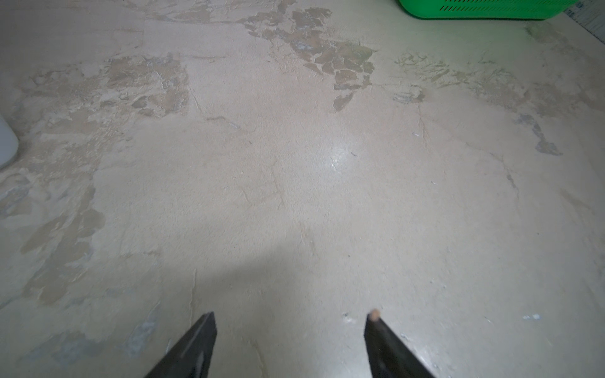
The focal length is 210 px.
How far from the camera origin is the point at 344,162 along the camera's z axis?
0.658ft

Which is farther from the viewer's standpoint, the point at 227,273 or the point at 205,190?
the point at 205,190

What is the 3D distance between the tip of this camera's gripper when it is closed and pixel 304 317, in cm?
6.4

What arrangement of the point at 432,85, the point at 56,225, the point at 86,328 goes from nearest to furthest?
1. the point at 86,328
2. the point at 56,225
3. the point at 432,85

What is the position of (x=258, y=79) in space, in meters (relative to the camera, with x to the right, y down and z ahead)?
(-0.034, -0.104, 0.229)

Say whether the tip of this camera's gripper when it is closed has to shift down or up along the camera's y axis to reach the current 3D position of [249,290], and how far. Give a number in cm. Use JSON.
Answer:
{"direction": "down", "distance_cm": 2.0}

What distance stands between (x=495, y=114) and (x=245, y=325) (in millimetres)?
342

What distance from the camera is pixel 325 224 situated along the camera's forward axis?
17.4cm

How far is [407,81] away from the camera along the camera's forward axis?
10.20 inches

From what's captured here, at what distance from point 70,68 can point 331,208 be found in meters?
0.28

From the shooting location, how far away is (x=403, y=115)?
9.25 inches

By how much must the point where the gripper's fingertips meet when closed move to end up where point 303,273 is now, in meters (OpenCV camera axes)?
(0.010, 0.012, 0.063)

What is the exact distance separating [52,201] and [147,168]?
65 millimetres

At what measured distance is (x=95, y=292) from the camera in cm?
13.7

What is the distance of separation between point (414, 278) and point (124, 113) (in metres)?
0.28

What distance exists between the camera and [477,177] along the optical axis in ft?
0.70

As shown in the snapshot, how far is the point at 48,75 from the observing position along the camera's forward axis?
19.8cm

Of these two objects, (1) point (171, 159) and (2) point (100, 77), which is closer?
(1) point (171, 159)

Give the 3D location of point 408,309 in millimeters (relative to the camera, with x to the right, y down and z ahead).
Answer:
(87, 88, 156)

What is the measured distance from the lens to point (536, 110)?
268 millimetres

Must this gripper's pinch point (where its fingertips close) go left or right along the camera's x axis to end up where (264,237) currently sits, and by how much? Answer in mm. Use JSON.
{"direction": "left", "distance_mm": 19}

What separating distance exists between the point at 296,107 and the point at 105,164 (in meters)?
0.17

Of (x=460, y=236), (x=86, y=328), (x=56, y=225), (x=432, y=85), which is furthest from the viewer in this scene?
(x=432, y=85)

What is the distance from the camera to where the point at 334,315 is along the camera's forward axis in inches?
5.84

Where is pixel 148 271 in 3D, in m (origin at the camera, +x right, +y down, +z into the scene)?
(-0.097, 0.057, 0.145)

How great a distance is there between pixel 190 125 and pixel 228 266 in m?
0.12

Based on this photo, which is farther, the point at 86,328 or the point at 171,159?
the point at 171,159
